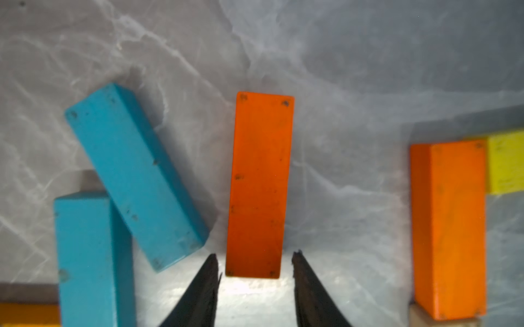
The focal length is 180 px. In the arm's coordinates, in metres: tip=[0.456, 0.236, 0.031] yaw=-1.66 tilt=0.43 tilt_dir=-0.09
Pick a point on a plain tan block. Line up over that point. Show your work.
Plain tan block: pixel (417, 311)
Where the gripper would land: (257, 264)
Offset right in the picture ≈ 0.094 m
Offset up in the picture ≈ -0.032 m
Picture right, in the arm's axes = (cos(yaw), sin(yaw)) = (cos(-1.66), sin(-1.66)) = (-0.089, -0.996)
Picture up, in the arm's axes = (-sin(yaw), cos(yaw)) = (0.996, -0.089)
Move = offset right × picture right + offset up × picture up = 0.094 × (-0.089, -0.996) + (-0.032) × (0.996, -0.089) = (-0.040, -0.091) m
Target = tip + move = (0.456, 0.236) + (-0.040, -0.091) = (0.416, 0.145) m
Distance to move = √((-0.040)² + (-0.091)²) = 0.099 m
Already lined up (within 0.02 m)? 0.099 ≥ 0.02, so no
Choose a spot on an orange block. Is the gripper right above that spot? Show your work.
Orange block: pixel (264, 111)
Where the gripper would land: (257, 264)
Offset right in the picture ≈ 0.003 m
Offset up in the picture ≈ 0.072 m
Picture right, in the arm's axes = (cos(yaw), sin(yaw)) = (cos(-1.66), sin(-1.66)) = (-0.089, -0.996)
Picture up, in the arm's axes = (-sin(yaw), cos(yaw)) = (0.996, -0.089)
Move = offset right × picture right + offset up × picture up = 0.003 × (-0.089, -0.996) + 0.072 × (0.996, -0.089) = (0.071, -0.009) m
Target = tip + move = (0.456, 0.236) + (0.071, -0.009) = (0.527, 0.227) m
Distance to move = √(0.071² + (-0.009)²) = 0.072 m
Lined up (within 0.02 m)? 0.072 ≥ 0.02, so no
